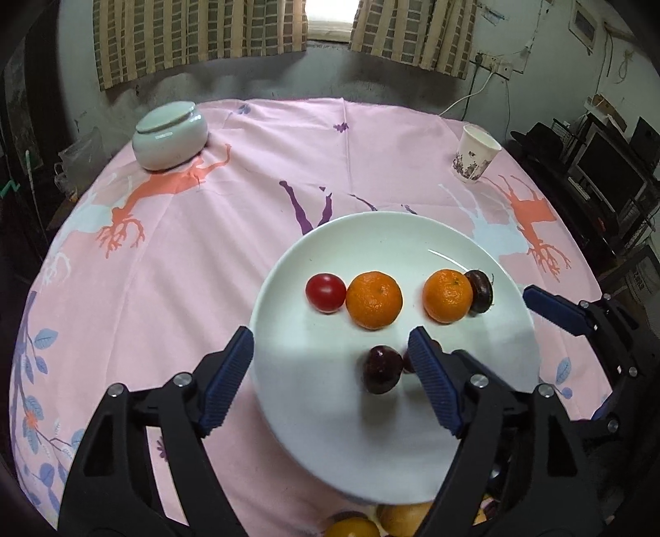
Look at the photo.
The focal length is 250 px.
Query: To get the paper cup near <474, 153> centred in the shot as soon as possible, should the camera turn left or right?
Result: right
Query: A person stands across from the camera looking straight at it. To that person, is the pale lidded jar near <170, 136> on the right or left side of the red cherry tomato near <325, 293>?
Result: right
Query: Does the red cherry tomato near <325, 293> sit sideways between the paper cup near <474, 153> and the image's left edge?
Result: yes
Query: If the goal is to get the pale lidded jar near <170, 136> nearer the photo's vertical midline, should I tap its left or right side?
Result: left
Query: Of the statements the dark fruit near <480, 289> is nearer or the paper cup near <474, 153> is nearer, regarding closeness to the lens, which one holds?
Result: the dark fruit is nearer
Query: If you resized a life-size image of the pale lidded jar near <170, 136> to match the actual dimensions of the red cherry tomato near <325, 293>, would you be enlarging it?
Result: no
